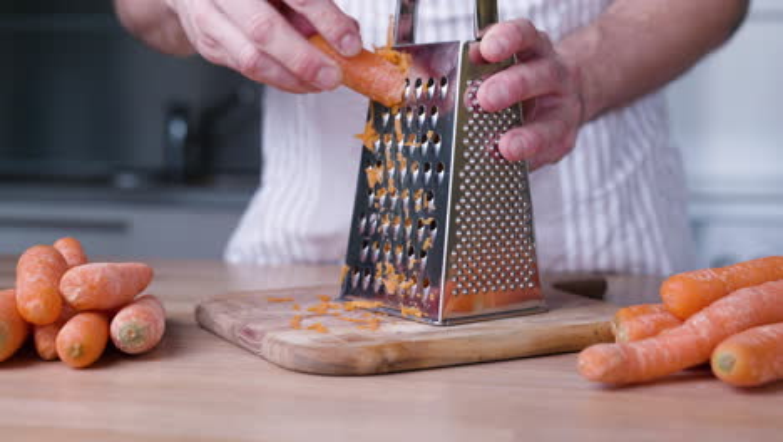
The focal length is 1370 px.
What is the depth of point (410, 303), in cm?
115.2
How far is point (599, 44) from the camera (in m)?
1.392
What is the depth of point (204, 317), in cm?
116.7
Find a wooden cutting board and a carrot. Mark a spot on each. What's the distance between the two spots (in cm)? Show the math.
Wooden cutting board: at (397, 334), depth ~ 107.2 cm
Carrot: at (372, 72), depth ~ 116.2 cm
Difference in the image plane ~ 21.5 cm
Depth difference = 116.2 - 107.2 = 9.0 cm
Straight-line distance = sqrt(difference in the image plane**2 + depth difference**2) = sqrt(21.5**2 + 9.0**2) = 23.3 cm
